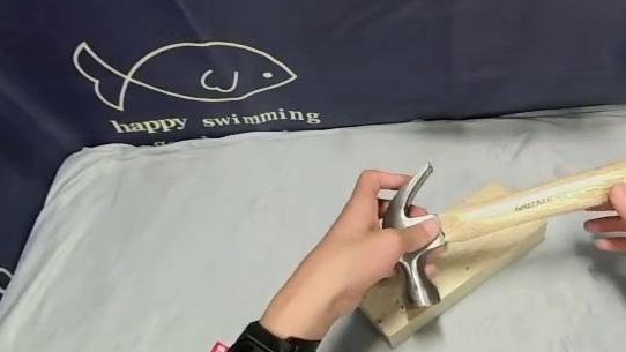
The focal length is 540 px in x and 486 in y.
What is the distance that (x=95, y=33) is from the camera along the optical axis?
0.58 meters

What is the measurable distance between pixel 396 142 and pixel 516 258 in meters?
0.23

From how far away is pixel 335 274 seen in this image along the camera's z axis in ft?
1.22

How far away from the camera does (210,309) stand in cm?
58.4

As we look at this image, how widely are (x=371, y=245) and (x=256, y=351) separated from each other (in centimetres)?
10.6

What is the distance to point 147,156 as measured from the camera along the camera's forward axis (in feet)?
2.44

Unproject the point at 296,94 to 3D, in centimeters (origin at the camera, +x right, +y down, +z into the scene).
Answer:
(-1.7, -10.3, 62.7)

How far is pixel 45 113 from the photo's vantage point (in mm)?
710

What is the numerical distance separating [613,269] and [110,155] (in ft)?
2.04

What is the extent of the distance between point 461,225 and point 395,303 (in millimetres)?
110

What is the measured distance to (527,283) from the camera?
20.56 inches

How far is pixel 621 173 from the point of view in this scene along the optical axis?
40.9cm

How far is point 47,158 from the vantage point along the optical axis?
0.73 meters

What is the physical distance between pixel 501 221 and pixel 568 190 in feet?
0.21

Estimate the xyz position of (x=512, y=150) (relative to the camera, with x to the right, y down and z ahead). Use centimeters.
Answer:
(24.3, -3.3, 62.5)

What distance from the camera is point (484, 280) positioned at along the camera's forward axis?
51.6cm

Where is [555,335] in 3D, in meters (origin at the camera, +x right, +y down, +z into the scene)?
(0.227, 0.168, 0.479)
